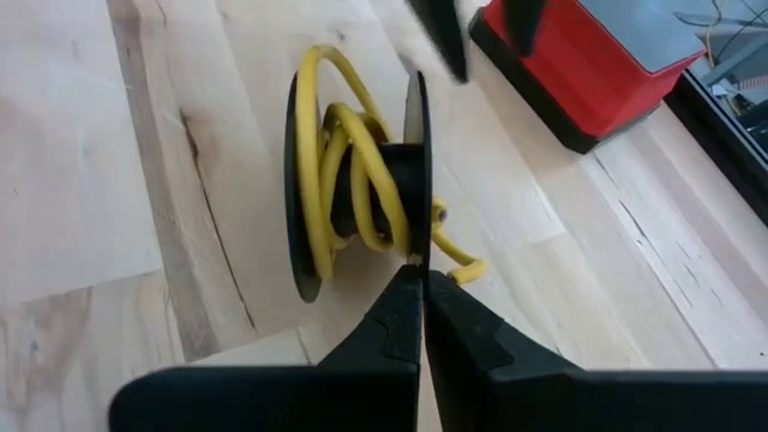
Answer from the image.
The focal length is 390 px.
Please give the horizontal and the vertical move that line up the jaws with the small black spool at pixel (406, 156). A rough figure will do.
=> 0 cm to the left, 3 cm up
